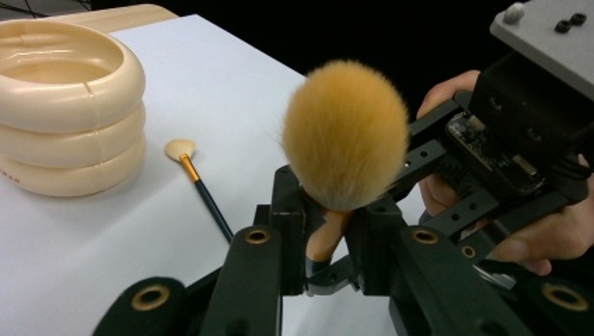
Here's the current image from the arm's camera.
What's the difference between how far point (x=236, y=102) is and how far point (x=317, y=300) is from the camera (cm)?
The gap is 14.0 cm.
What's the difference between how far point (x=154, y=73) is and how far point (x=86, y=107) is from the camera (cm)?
The gap is 19.0 cm.
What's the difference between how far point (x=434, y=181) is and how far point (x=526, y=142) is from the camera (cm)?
The gap is 3.7 cm.
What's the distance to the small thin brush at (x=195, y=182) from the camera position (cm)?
Maybe 27.5 cm.
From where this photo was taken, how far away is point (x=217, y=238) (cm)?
25.1 cm, roughly.
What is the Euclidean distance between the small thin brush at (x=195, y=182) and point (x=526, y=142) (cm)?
24.0 cm or so.
